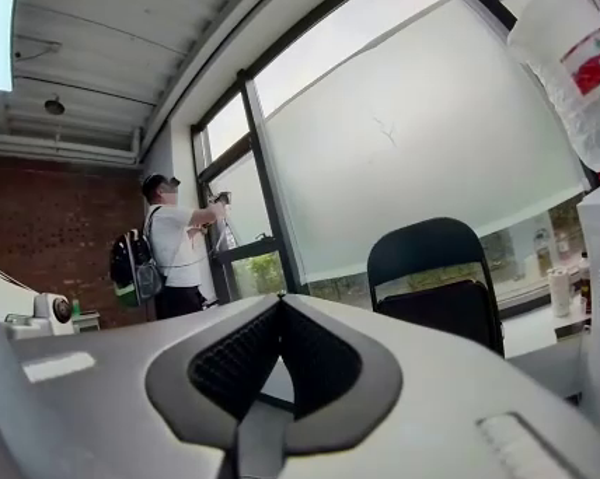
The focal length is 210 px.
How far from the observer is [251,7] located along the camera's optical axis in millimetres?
892

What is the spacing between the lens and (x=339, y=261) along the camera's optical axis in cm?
123.3

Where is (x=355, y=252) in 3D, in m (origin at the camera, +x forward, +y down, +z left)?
(1.171, 0.078, -0.304)

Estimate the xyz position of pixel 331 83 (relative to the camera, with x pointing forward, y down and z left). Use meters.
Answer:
(1.062, -0.937, -0.208)

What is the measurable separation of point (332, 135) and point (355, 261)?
2.410 feet

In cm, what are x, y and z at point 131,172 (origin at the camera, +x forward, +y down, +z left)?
(219.7, -78.0, 221.3)

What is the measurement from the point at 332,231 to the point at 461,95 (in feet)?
3.190

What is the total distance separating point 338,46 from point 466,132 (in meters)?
0.925

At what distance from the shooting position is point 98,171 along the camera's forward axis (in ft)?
6.107

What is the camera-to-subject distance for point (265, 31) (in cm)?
105.7

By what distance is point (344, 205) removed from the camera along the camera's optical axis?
3.825 ft

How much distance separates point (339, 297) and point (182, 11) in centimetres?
230.0

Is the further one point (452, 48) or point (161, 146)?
point (161, 146)

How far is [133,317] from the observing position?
2045 mm

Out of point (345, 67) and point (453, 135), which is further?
point (345, 67)

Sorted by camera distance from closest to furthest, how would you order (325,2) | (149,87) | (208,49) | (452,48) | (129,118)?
(452,48) → (325,2) → (208,49) → (149,87) → (129,118)

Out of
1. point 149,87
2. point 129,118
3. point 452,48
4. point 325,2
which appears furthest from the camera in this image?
point 129,118

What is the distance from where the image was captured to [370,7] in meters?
0.797

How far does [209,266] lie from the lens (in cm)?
184.7

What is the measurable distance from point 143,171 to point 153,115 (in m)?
0.840

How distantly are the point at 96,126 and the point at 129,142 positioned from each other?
521 millimetres

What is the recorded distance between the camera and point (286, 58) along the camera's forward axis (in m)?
1.211

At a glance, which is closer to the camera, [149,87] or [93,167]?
[149,87]
